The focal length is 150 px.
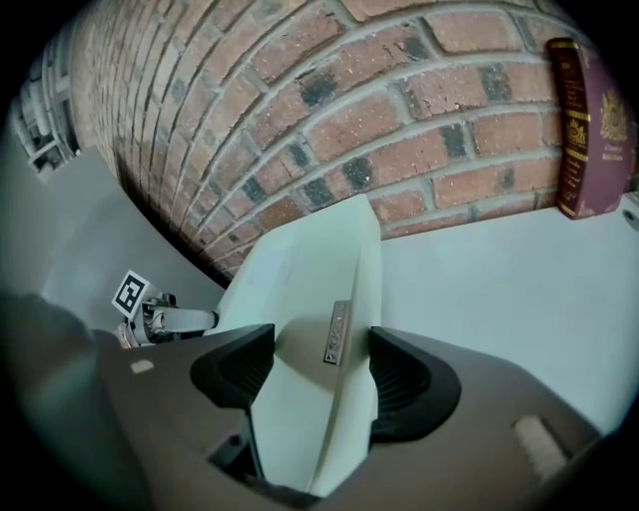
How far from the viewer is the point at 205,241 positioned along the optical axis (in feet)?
1.415

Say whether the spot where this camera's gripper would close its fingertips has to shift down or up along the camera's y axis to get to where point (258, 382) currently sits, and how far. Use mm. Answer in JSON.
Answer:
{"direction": "down", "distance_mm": 21}

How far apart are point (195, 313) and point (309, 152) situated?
25.8 centimetres

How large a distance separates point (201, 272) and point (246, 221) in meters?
0.352

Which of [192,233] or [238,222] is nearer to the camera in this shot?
[238,222]

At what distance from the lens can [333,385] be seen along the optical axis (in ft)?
0.205

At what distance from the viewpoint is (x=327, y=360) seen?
0.234 ft

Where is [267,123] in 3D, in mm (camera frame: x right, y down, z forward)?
(-69, -165, 150)

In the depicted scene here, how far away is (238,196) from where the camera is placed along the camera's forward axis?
0.834 ft

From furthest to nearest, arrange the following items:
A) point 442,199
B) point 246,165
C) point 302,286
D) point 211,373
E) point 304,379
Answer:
point 246,165, point 442,199, point 302,286, point 304,379, point 211,373

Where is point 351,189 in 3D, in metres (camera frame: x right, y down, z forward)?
(0.042, -0.086, 0.192)

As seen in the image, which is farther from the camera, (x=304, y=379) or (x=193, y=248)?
(x=193, y=248)

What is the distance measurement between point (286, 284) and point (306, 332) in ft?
0.131

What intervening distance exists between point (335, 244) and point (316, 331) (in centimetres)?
6.1

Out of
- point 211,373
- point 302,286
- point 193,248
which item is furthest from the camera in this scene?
point 193,248

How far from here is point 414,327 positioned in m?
0.159

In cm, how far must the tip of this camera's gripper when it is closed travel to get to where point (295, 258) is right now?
5.2

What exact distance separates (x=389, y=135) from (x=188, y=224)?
1.850 feet

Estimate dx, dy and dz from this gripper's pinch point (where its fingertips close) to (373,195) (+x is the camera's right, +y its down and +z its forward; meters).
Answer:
(0.078, -0.131, 0.082)

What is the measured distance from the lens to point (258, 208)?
265mm

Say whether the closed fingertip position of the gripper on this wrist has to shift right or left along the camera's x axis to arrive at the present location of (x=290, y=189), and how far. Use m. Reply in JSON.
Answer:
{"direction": "left", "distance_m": 0.041}

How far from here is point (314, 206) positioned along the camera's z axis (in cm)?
22.9

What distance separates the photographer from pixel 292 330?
9.4 centimetres

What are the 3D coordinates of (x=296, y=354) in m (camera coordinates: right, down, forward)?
(-0.016, 0.064, 0.083)

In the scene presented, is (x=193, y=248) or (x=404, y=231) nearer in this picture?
(x=404, y=231)

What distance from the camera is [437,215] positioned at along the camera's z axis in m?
0.176

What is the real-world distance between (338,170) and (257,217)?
187 millimetres
